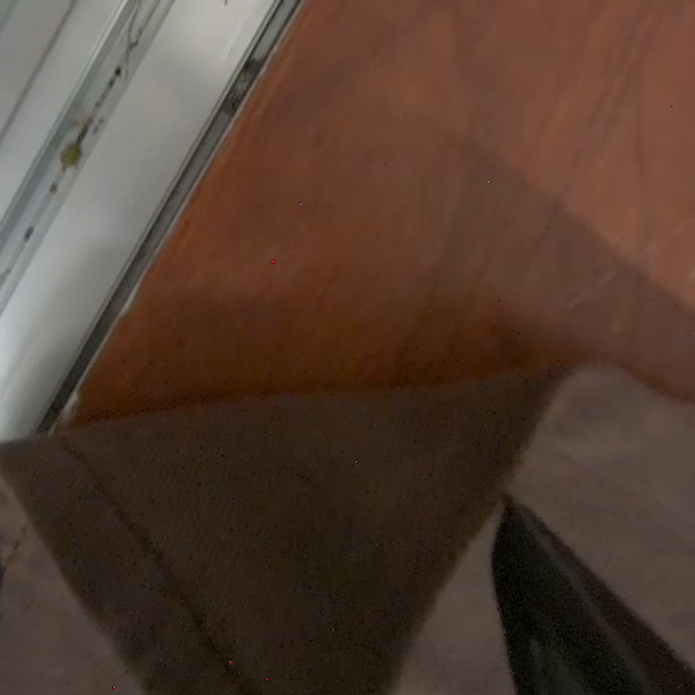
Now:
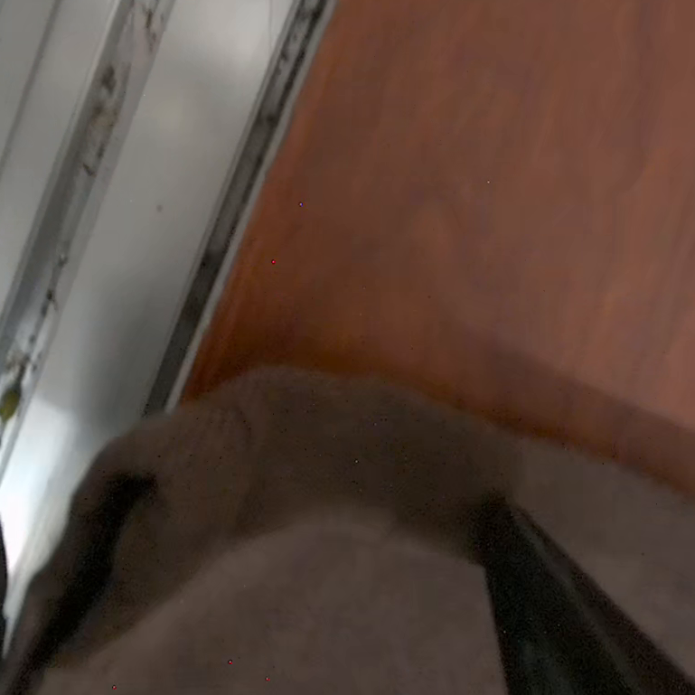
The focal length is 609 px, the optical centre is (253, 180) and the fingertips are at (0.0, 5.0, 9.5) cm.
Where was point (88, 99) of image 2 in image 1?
out of view
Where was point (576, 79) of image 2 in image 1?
out of view
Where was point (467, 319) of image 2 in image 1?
[455, 104]
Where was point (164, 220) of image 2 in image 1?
[226, 13]
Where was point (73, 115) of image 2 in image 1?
out of view
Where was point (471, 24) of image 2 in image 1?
out of view
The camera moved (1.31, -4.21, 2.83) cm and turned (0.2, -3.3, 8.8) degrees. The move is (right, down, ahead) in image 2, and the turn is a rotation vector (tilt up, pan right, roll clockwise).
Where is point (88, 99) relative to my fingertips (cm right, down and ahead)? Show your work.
Match in image 1: out of view, so can't triangulate
Estimated depth ≈ 11.7 cm
Right of the camera = (x - centre x) × depth / focal length = (88 - 253) × 11.7 / 609 = -3.2 cm
Down from the camera = (y - centre y) × depth / focal length = (99 - 180) × 11.7 / 609 = -1.6 cm
From the fingertips = (right, down, depth) - fingertips = (-3.2, -1.6, 11.7) - (0.0, 5.0, 9.5) = (-3.2, -6.6, 2.2) cm
Is that point where the fingertips would close? no
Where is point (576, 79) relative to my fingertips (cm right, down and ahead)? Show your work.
Match in image 1: out of view, so can't triangulate
Estimated depth ≈ 9.4 cm
Right of the camera = (x - centre x) × depth / focal length = (576 - 253) × 9.4 / 609 = 5.0 cm
Down from the camera = (y - centre y) × depth / focal length = (79 - 180) × 9.4 / 609 = -1.6 cm
From the fingertips = (right, down, depth) - fingertips = (5.0, -1.6, 9.4) - (0.0, 5.0, 9.5) = (5.0, -6.6, -0.1) cm
Is that point where the fingertips would close? no
